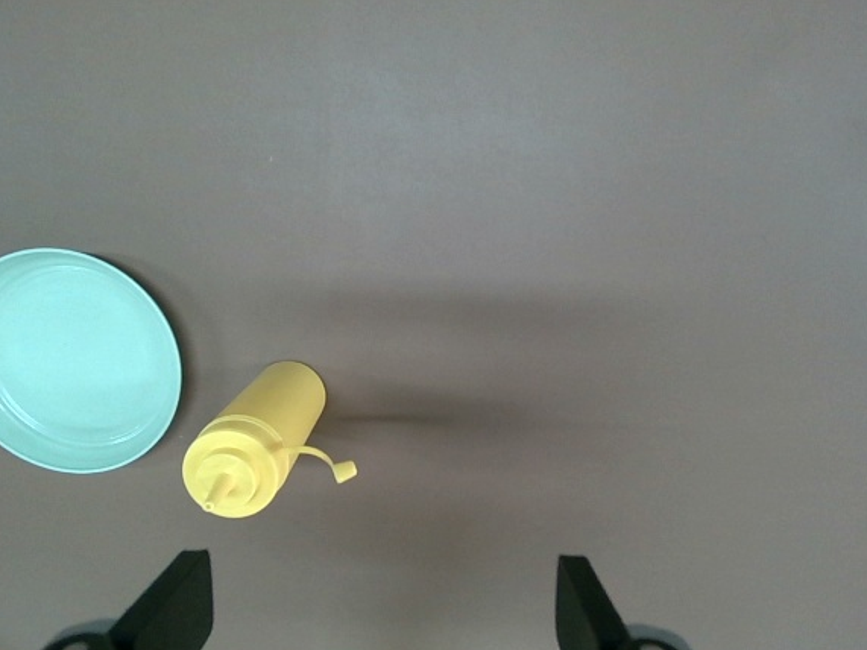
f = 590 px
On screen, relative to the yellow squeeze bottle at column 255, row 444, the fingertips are lower.
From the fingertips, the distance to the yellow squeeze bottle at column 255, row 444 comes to 22.3 centimeters.
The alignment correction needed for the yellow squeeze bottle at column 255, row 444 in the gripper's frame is 9.5 centimeters left and 2.0 centimeters down.
